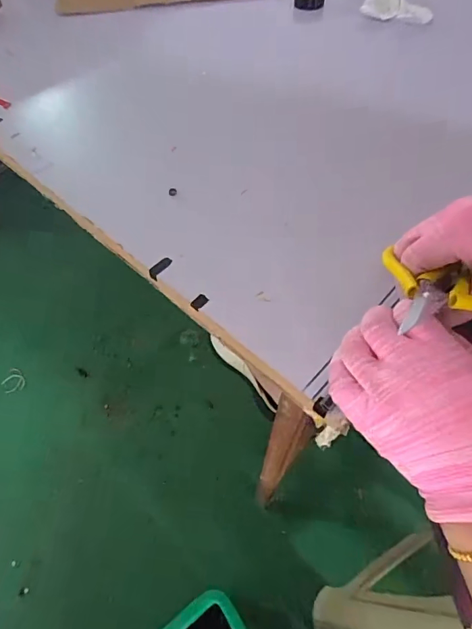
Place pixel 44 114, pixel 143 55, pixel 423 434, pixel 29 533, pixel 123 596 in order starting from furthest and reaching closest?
pixel 29 533
pixel 123 596
pixel 143 55
pixel 44 114
pixel 423 434

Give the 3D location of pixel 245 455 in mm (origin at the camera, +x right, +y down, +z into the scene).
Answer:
(16, 307, 969)

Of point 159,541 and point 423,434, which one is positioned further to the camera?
point 159,541

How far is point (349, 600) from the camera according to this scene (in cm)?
72.9

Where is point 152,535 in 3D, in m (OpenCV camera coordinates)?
(-0.170, 0.438, 0.871)

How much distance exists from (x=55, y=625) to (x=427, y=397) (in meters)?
0.85

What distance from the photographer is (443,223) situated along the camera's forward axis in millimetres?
292

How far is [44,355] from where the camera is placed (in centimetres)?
111.8

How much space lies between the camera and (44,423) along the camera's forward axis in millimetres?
1077

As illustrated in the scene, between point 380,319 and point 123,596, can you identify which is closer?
point 380,319

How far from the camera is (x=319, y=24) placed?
0.63 m

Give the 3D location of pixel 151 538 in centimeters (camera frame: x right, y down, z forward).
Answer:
(-17.2, 44.3, 86.8)

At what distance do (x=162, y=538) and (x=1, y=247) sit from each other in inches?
37.06

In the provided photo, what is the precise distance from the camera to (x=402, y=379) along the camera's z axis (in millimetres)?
267

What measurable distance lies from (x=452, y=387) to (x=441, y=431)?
0.091 feet

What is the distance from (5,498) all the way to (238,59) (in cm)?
105.7

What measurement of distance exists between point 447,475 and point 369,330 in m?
0.10

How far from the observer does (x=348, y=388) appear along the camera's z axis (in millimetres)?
280

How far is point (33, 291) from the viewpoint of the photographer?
1.15 m

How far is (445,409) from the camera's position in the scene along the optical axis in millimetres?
263

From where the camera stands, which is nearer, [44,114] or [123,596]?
[44,114]

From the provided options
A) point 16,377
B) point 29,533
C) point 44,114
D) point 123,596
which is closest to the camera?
point 44,114

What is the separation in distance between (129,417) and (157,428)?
69mm
